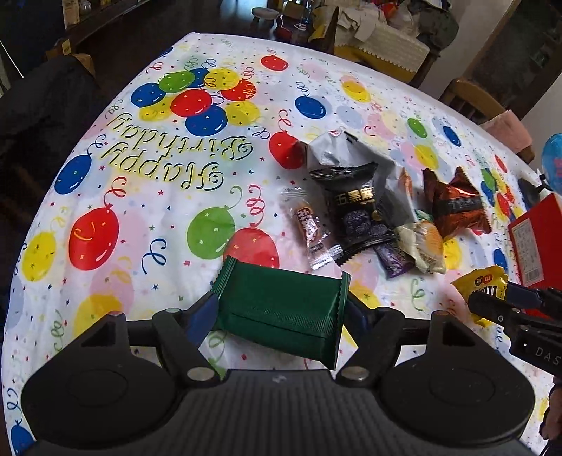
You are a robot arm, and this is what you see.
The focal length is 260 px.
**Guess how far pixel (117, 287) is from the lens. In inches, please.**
6.2

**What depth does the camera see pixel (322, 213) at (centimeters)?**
21.0

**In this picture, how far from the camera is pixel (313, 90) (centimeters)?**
31.2

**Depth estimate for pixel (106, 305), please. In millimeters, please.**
150

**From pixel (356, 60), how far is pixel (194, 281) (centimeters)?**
204.2

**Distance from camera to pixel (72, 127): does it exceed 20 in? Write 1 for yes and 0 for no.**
0

